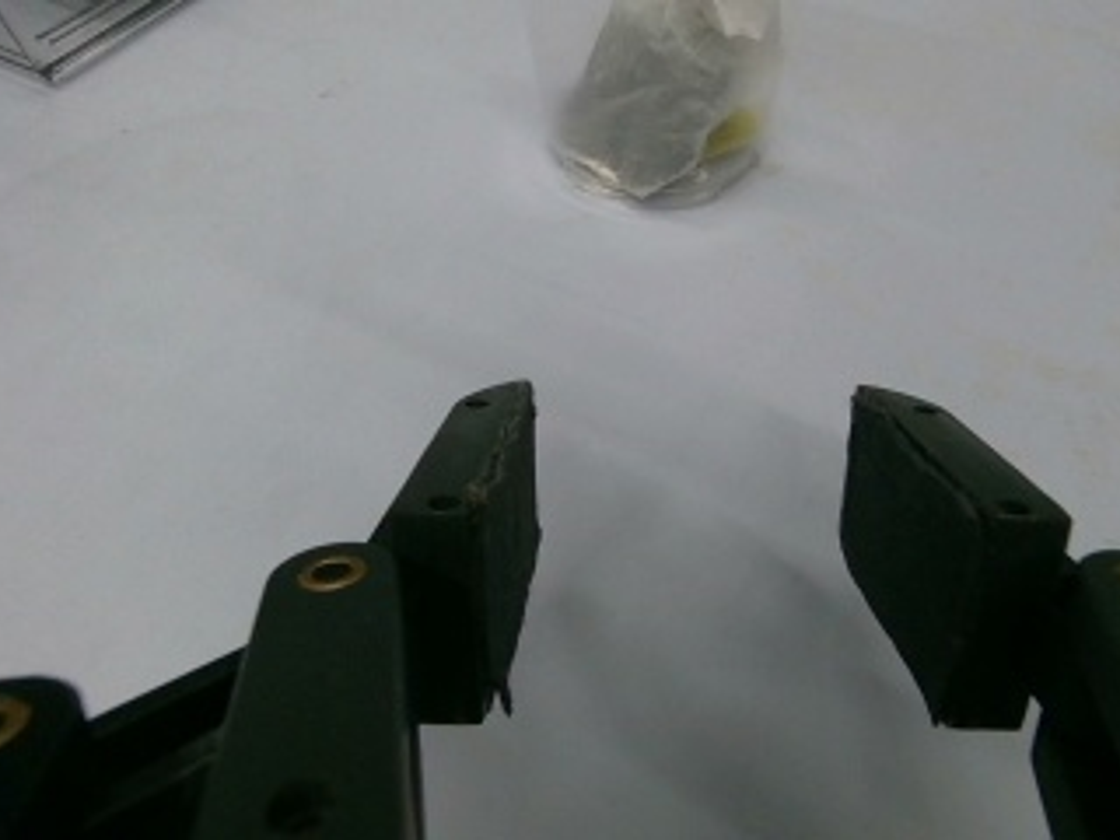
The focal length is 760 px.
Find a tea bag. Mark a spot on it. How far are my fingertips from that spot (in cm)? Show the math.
Where the fingertips would meet: pixel (688, 464), depth ≈ 11.2 cm
Tea bag: pixel (670, 99), depth ≈ 15.1 cm
Forward = object depth − fingertip depth = 15.1 − 11.2 = 3.9 cm
Right of the fingertips ≈ -0.1 cm
Down from the fingertips ≈ -7.0 cm
Straight-line distance = √(forward² + right² + down²) = √(3.9² + (-0.1)² + (-7.0)²) = 8.0 cm
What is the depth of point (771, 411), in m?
0.135
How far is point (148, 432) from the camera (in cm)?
13.4
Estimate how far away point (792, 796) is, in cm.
10.2
